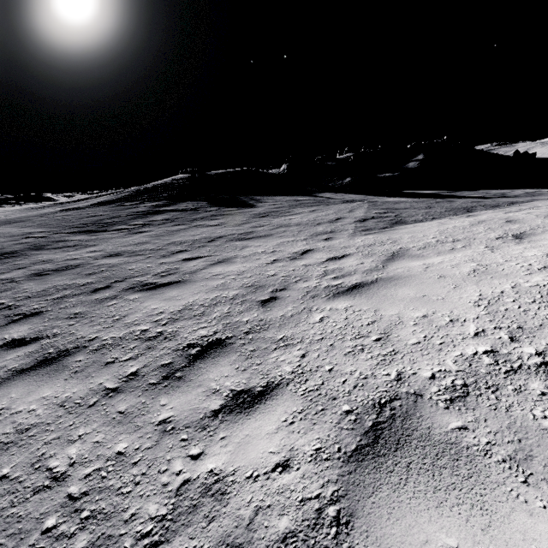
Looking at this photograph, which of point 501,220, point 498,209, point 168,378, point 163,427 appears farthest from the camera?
point 498,209

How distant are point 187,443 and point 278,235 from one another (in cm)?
748

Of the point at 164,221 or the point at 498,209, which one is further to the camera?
the point at 164,221

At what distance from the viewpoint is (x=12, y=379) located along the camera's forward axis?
3.36 m

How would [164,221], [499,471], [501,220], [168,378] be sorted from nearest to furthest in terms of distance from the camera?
[499,471]
[168,378]
[501,220]
[164,221]

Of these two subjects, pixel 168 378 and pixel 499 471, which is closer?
pixel 499 471

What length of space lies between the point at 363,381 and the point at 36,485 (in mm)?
2636

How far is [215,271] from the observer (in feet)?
20.7

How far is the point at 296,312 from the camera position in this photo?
12.9 feet

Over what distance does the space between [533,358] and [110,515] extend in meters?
3.21

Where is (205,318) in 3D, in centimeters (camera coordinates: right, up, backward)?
(-102, -68, -412)

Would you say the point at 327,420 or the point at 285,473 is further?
the point at 327,420

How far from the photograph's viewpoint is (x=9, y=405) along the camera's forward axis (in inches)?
114

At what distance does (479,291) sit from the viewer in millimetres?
3168

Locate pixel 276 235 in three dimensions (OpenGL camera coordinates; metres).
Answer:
(0.07, 1.33, -9.32)

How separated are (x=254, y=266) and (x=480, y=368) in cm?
470

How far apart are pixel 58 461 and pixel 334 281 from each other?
13.0 ft

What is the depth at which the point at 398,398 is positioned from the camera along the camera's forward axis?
2.09m

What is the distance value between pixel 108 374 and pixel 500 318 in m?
4.19

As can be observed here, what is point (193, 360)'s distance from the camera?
3.21 m

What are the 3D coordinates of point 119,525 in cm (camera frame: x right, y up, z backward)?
(-97, -158, -173)

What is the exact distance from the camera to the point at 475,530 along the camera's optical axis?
4.23 ft

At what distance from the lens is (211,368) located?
9.92 feet
